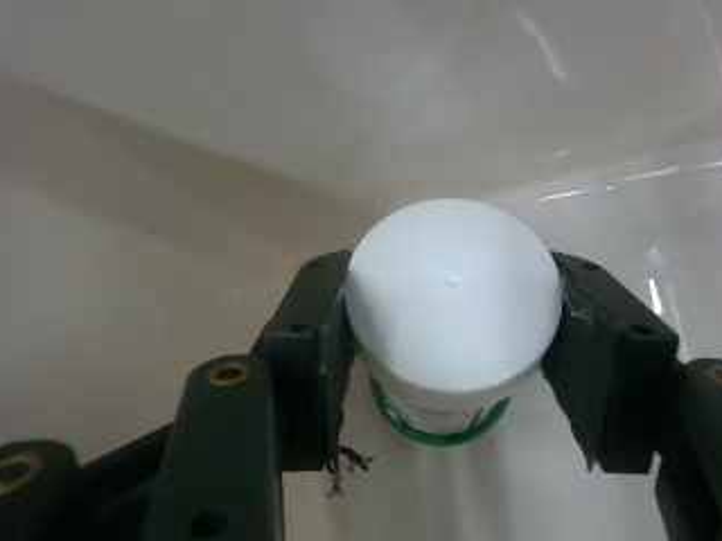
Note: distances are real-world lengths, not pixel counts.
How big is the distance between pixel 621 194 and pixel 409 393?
10.6cm

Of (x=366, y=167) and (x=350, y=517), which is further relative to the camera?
(x=366, y=167)

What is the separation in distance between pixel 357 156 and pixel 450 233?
0.085 meters

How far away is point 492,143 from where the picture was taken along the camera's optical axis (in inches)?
6.10

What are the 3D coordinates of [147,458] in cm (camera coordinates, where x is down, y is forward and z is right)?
(2.5, 6.7, -2.8)

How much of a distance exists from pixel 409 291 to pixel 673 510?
48 millimetres

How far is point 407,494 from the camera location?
143 millimetres

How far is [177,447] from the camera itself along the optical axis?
0.183 feet

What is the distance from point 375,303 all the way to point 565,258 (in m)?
0.038

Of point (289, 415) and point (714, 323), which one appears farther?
point (714, 323)

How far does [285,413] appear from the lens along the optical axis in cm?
7.3

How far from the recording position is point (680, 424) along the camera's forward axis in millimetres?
63

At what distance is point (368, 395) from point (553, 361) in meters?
0.068

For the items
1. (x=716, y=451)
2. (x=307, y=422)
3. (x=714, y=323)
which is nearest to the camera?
(x=716, y=451)

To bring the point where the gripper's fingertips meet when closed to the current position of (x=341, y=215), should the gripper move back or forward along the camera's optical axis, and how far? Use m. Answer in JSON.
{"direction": "forward", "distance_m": 0.056}

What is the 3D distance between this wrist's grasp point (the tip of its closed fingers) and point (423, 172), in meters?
0.062

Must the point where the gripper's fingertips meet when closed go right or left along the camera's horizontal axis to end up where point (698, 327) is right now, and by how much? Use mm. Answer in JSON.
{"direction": "right", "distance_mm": 80}

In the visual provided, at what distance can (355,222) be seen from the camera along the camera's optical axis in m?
0.167

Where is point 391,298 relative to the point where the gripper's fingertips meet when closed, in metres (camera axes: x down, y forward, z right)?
(-0.002, -0.030, -0.012)

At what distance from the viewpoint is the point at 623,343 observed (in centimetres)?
6.5

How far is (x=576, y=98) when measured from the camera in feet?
0.493

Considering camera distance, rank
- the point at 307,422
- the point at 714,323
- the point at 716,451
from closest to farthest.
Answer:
the point at 716,451 < the point at 307,422 < the point at 714,323

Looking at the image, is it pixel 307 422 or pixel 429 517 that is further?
pixel 429 517

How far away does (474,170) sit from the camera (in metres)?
0.155

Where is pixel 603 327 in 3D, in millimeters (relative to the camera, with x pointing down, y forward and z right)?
(8, 69, 36)

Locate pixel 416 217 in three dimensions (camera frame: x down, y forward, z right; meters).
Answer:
(-0.010, 0.089, 0.010)
